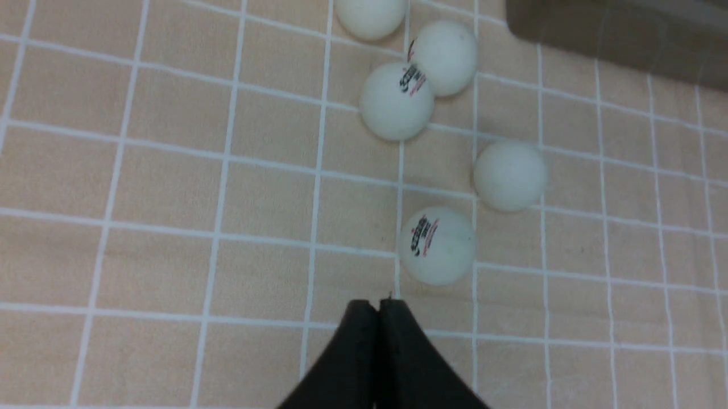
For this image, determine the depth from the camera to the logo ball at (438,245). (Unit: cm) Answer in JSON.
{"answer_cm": 24.3}

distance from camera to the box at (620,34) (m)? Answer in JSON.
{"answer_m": 0.303}

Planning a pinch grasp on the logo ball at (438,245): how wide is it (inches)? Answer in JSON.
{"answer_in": 1.5}

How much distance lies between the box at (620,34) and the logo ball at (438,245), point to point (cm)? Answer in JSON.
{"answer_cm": 17.7}

